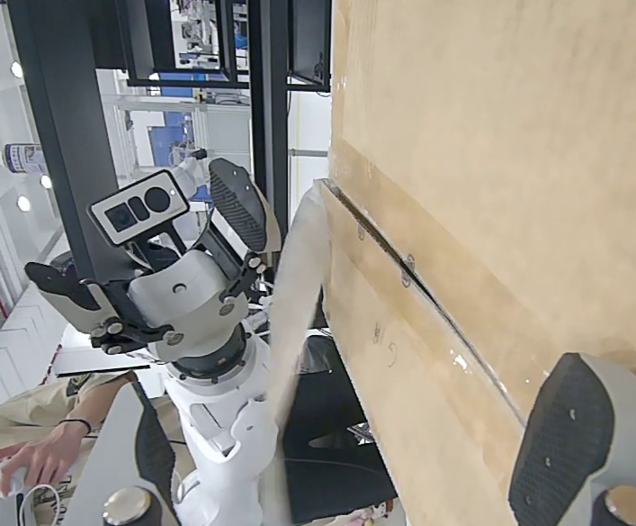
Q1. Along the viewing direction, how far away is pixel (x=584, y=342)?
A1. 0.098 m.

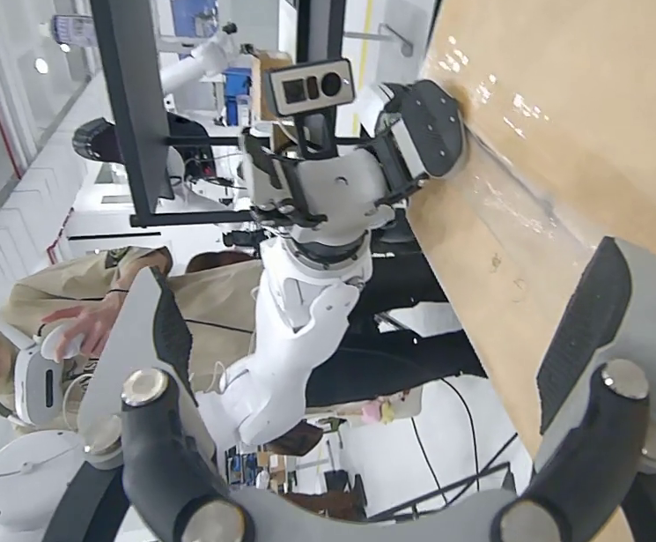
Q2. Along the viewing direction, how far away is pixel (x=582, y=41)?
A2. 0.151 m.

